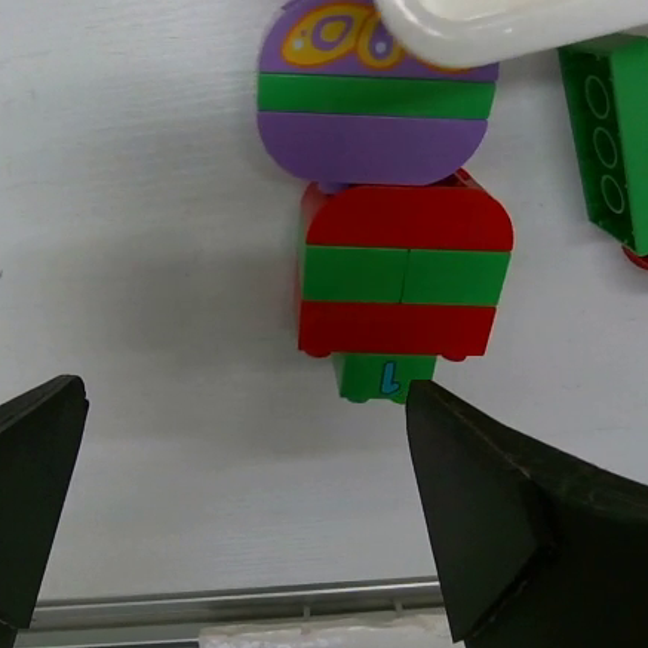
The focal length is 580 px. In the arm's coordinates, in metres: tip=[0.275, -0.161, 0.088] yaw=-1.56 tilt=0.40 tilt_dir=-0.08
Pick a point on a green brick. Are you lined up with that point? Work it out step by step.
Green brick: at (613, 143)
Where the gripper would land: (242, 276)
Gap right in the picture ≈ 0.109 m
Gap up in the picture ≈ 0.053 m
Picture right, in the arm's axes = (cos(yaw), sin(yaw)) = (cos(-1.56), sin(-1.56)) = (0.011, -1.000)
Picture up, in the arm's axes = (-sin(yaw), cos(yaw)) = (1.000, 0.011)
Move = gap right * picture right + gap up * picture up = 0.109 * (0.011, -1.000) + 0.053 * (1.000, 0.011) = (0.054, -0.108) m
Target = tip + move = (0.275, -0.161) + (0.054, -0.108) = (0.329, -0.269) m
Length of the move = sqrt(0.054^2 + (-0.108)^2) = 0.121 m
Lined up (within 0.02 m)? 0.121 >= 0.02, so no
